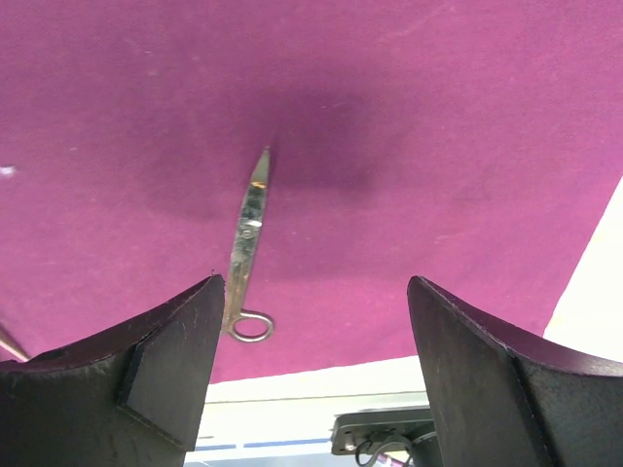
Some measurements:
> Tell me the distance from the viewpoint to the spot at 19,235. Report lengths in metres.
0.166 meters.
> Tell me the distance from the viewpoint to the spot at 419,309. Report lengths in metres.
0.135 meters.
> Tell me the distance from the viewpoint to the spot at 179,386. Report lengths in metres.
0.103 meters.
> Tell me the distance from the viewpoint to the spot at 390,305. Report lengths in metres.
0.223 meters.
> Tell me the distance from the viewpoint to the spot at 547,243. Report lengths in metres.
0.201 meters.
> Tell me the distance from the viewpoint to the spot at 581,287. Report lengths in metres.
0.233 meters.
